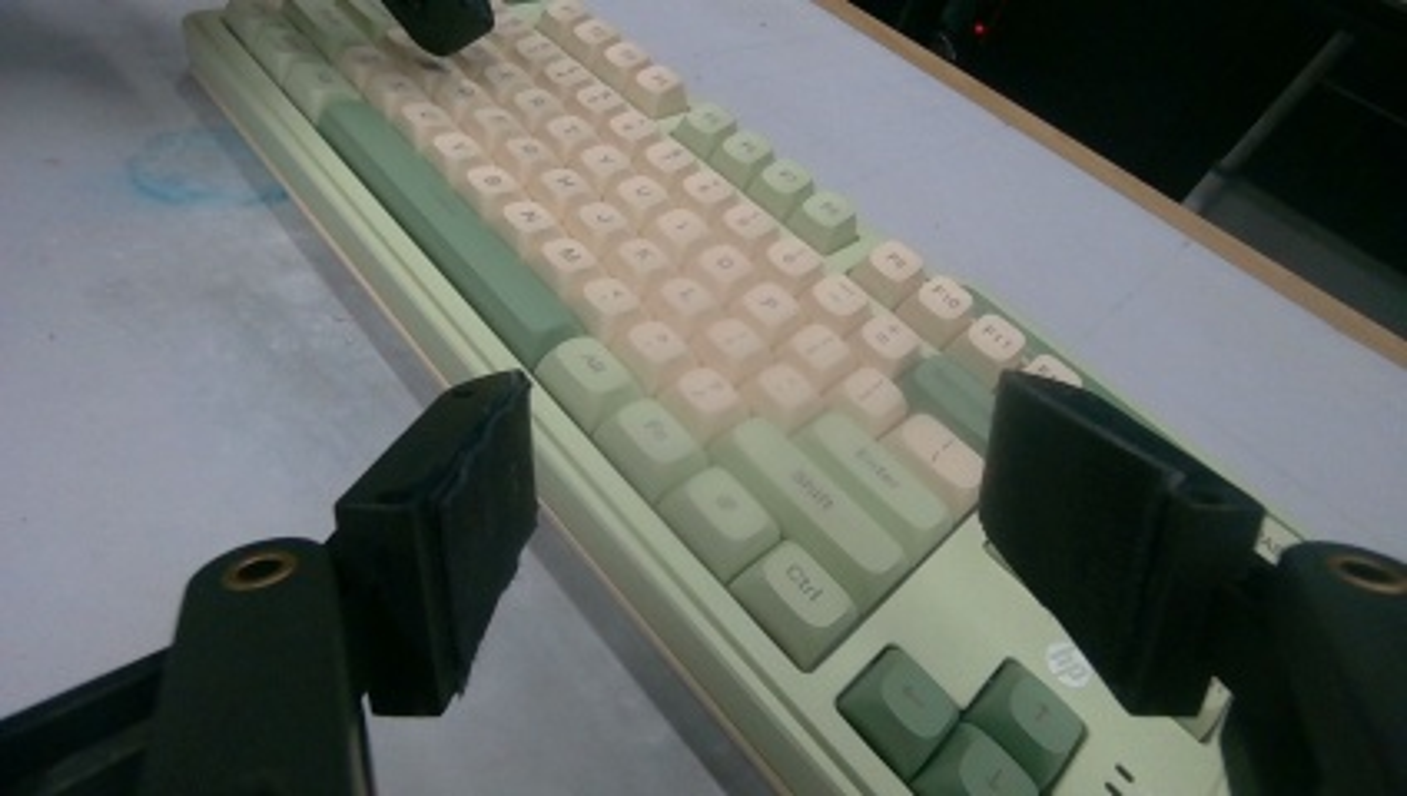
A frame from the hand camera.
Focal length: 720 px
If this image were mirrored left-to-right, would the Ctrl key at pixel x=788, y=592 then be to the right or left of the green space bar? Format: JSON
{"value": "left"}
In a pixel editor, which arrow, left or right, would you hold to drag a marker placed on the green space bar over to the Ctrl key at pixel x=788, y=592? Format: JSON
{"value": "right"}
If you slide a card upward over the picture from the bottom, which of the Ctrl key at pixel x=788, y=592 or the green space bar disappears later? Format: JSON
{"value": "the green space bar"}
